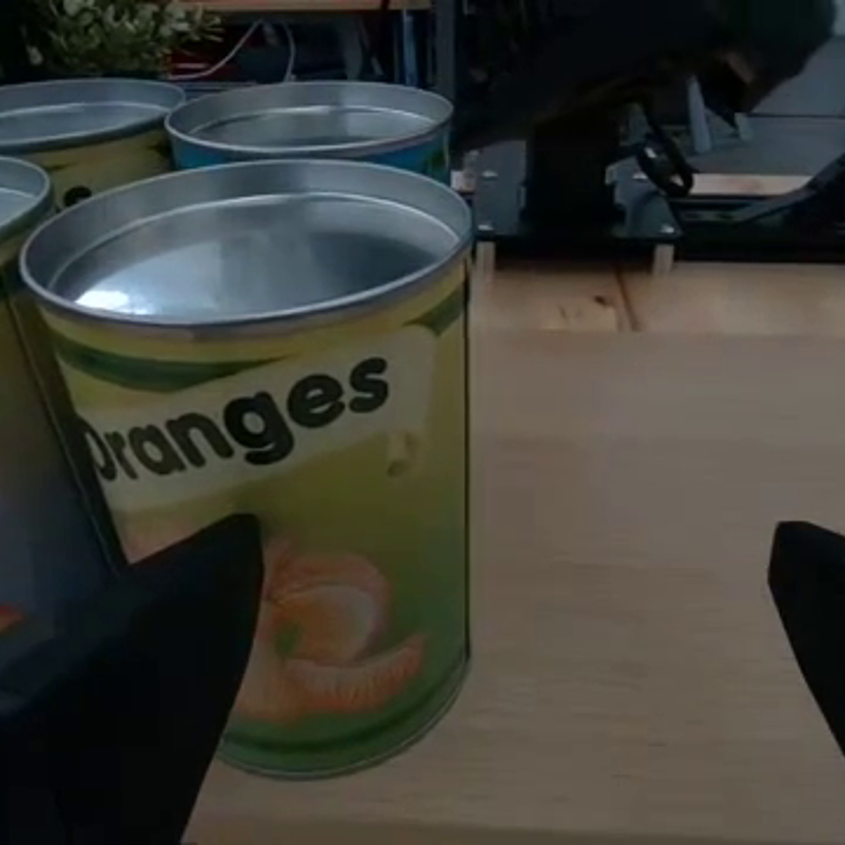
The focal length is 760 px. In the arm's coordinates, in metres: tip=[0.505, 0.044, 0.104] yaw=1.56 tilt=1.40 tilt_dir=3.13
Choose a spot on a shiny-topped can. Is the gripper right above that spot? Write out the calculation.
Shiny-topped can: pixel (362, 120)
Going straight down, the gripper lands at: (522, 829)
Error right in the picture ≈ -0.036 m
Error up in the picture ≈ 0.124 m
Picture right, in the arm's axes = (cos(yaw), sin(yaw)) = (cos(1.56), sin(1.56)) = (0.011, 1.000)
Picture up, in the arm's axes = (-sin(yaw), cos(yaw)) = (-1.000, 0.011)
Move = error right × picture right + error up × picture up = -0.036 × (0.011, 1.000) + 0.124 × (-1.000, 0.011) = (-0.124, -0.035) m
Target = tip + move = (0.505, 0.044) + (-0.124, -0.035) = (0.381, 0.009) m
Length of the move = √((-0.124)² + (-0.035)²) = 0.129 m
Lined up (within 0.02 m)? 0.129 ≥ 0.02, so no
